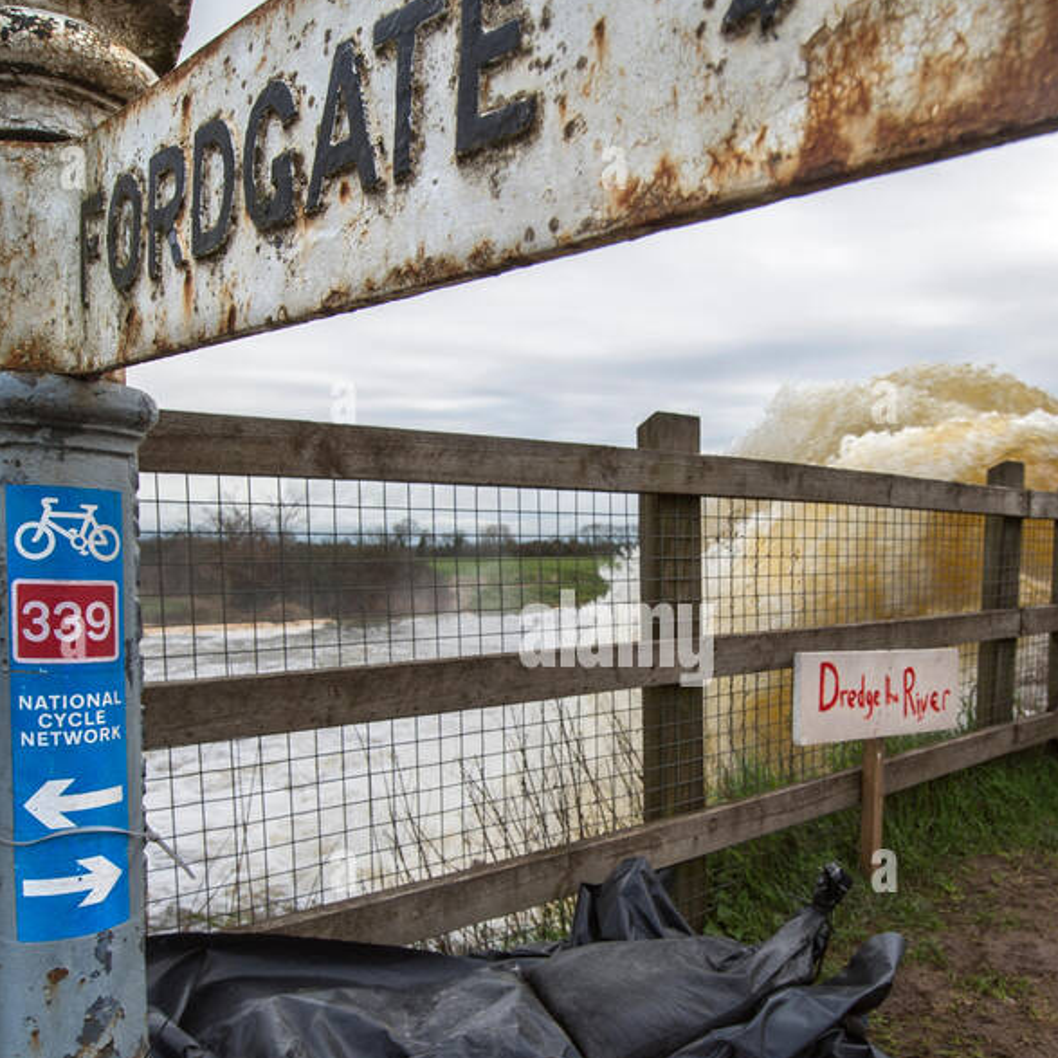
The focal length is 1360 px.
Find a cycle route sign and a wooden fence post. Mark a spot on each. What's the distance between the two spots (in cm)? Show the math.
Cycle route sign: at (67, 709), depth ≈ 118.0 cm
Wooden fence post: at (676, 705), depth ≈ 290.2 cm
Gap across the image ≈ 60.4 cm
Depth gap = 290.2 - 118.0 = 172.2 cm
Distance = sqrt(gap across the image^2 + depth gap^2) = sqrt(60.4^2 + 172.2^2) = 182.5 cm
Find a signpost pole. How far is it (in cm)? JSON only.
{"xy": [56, 550], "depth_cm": 117.0}
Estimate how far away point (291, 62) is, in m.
1.02
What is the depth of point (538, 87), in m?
0.87
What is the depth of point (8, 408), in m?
1.14
